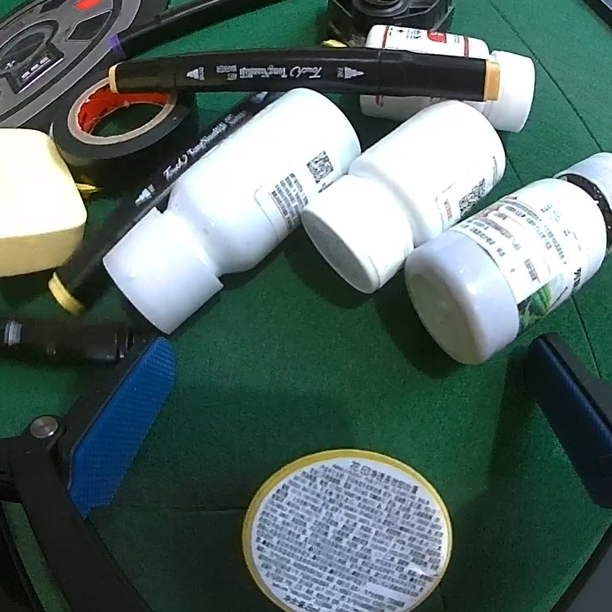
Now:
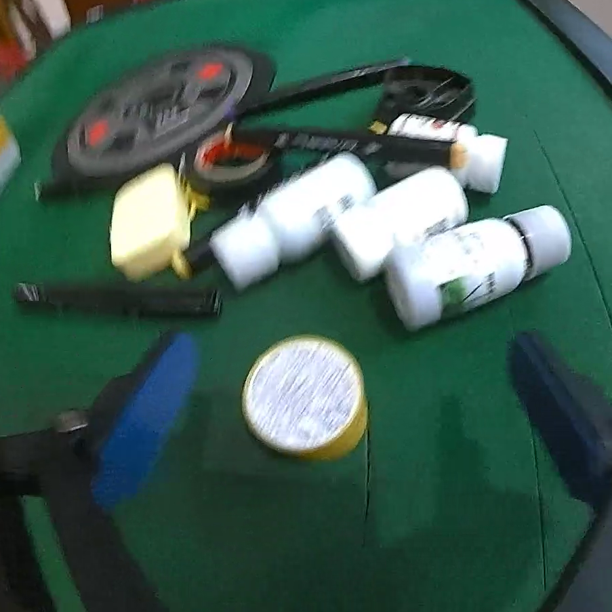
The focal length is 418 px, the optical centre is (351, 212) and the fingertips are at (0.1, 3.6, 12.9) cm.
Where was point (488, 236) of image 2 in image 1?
[567, 210]
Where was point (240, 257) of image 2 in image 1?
[157, 278]
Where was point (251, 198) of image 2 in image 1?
[157, 169]
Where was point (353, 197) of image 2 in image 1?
[330, 157]
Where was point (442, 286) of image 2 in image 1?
[525, 302]
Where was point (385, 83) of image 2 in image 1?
out of view
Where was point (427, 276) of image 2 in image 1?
[497, 289]
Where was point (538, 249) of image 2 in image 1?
out of view
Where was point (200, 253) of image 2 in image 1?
[86, 275]
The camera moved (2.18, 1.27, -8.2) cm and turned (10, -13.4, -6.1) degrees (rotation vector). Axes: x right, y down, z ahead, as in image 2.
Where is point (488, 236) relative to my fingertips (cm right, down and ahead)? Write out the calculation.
In image 1: (567, 210)
Lens distortion: large, but it has little effect on this depth
With the camera's turn undone = (567, 210) rotated by (-10, 13.4, 6.1) degrees = (712, 324)
Shift in x = 712 - 488 = 224 px
Pixels from centre = 712 - 351 = 361 px
Depth = (focal length * move right - pixels from centre * move ahead) / shift = (418 * 2.18 - 361 * (-8.2)) / 224 = (911.24 - (-2960.2)) / 224 = 3871.44 / 224 = 17.3 cm
Right of the camera ≈ 5.9 cm
Down from the camera ≈ 1.0 cm
From the fingertips = (right, down, depth) - fingertips = (5.9, 1.0, 17.3) - (0.1, 3.6, 12.9) = (5.8, -2.6, 4.4) cm
Between the fingers? no
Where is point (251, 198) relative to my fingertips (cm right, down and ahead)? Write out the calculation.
In image 1: (157, 169)
Lens distortion: too large to triangulate
Depth by eye ≈ 23.7 cm
Right of the camera = (x - centre x) * depth / focal length = (251 - 351) * 23.7 / 418 = -5.7 cm
Down from the camera = (y - centre y) * depth / focal length = (198 - 212) * 23.7 / 418 = -0.8 cm
From the fingertips = (right, down, depth) - fingertips = (-5.7, -0.8, 23.7) - (0.1, 3.6, 12.9) = (-5.8, -4.4, 10.8) cm
Between the fingers? no
